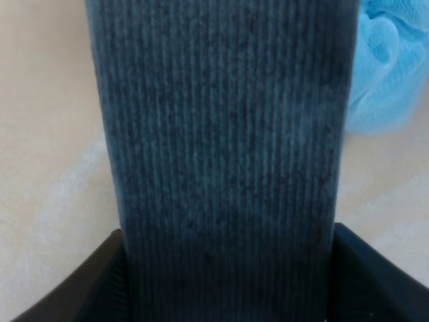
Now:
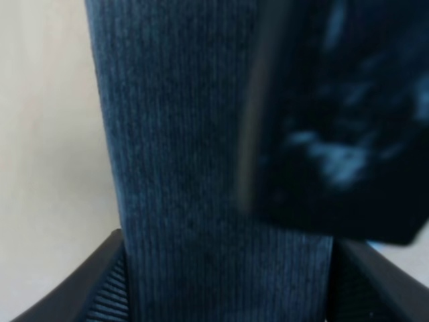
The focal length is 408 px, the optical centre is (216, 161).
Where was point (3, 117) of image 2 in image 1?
out of view
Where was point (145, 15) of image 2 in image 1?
moved
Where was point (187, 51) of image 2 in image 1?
moved
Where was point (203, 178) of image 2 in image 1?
moved
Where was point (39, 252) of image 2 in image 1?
[32, 114]
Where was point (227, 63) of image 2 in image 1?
moved
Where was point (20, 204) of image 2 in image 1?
[9, 61]
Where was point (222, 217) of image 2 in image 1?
moved
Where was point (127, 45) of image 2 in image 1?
moved
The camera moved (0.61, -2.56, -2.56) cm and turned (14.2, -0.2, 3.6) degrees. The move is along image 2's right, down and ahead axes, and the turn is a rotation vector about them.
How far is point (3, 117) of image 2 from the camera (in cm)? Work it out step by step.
Same point in image 1: out of view, so can't triangulate
Depth ≈ 39.0 cm
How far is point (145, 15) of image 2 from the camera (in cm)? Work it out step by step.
Same point in image 1: it moved, so can't triangulate
Depth ≈ 8.2 cm
